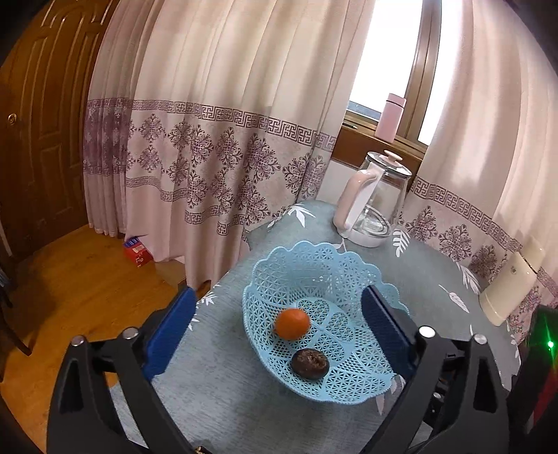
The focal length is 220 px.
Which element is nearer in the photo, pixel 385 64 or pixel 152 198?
pixel 385 64

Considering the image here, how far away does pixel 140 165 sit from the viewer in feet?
2.928

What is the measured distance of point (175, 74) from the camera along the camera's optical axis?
2.021ft

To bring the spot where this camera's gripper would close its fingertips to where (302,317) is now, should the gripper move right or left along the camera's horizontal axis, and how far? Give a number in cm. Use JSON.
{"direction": "right", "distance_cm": 2.8}

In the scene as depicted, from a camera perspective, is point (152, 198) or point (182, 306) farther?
point (152, 198)

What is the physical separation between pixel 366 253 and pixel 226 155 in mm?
533

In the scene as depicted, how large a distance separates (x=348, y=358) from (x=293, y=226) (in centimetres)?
27.0

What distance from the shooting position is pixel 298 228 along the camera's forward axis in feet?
1.401

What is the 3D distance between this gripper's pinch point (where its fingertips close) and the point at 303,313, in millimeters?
116

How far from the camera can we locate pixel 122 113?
81.9 centimetres

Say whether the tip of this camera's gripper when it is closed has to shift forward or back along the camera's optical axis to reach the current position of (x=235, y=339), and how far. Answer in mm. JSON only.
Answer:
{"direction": "forward", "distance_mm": 81}

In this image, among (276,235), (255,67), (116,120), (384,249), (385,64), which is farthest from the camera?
(116,120)

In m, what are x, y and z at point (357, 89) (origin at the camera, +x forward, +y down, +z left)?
(0.647, -0.523, -0.303)

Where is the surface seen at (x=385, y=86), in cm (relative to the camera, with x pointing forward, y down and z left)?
(59.4, -52.7, -40.4)

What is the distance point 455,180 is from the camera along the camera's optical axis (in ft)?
1.549

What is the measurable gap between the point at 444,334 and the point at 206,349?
395mm

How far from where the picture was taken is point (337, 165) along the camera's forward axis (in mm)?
654

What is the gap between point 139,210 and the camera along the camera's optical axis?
3.325ft

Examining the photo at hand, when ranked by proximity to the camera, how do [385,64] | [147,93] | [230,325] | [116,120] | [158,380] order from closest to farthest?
[158,380], [230,325], [385,64], [147,93], [116,120]

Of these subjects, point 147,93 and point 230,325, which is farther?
point 147,93

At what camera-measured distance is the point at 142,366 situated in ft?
0.176

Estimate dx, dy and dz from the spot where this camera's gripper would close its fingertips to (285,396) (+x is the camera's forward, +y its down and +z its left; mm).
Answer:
(37, 134, -9)

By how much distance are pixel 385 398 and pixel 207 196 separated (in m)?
0.790

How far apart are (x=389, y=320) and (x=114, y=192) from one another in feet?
4.722

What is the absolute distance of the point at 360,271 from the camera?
11.67 inches

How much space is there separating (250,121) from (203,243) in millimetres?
537

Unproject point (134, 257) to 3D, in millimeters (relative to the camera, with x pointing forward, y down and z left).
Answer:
(1038, 163, 820)
